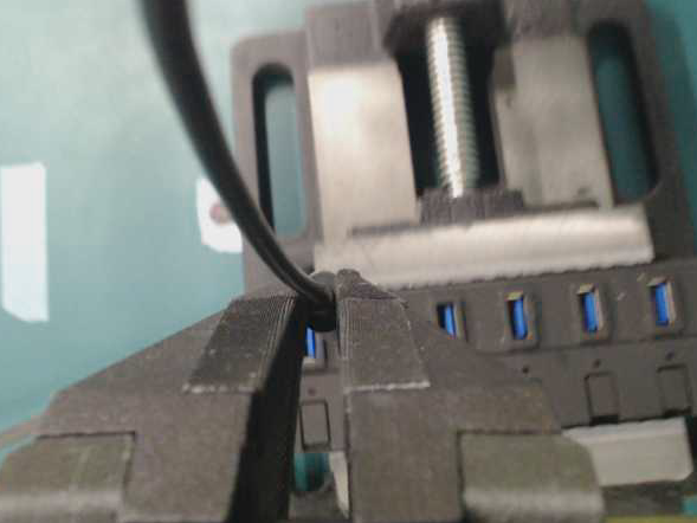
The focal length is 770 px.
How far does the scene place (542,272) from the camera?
228 mm

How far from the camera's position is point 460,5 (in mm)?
254

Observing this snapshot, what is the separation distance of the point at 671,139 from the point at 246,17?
170 millimetres

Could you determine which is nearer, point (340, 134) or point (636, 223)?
point (636, 223)

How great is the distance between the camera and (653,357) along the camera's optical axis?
0.219 metres

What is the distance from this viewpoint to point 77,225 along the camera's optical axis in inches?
11.72

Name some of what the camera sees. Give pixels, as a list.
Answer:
- cable [200,135]

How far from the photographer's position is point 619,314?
0.730ft

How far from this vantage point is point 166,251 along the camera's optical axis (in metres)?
0.293

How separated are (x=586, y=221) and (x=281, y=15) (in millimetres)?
153

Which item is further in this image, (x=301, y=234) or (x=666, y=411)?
(x=301, y=234)

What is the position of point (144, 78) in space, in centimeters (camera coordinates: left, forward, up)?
(8.1, 30.9, 7.3)

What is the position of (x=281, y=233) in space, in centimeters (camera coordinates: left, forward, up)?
(2.6, 29.1, 1.1)

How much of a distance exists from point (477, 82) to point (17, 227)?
0.605ft

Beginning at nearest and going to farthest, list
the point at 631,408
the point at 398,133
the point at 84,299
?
the point at 631,408 < the point at 398,133 < the point at 84,299

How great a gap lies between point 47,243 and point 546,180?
0.188m

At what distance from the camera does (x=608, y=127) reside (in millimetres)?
291

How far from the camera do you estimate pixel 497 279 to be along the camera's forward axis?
0.752ft
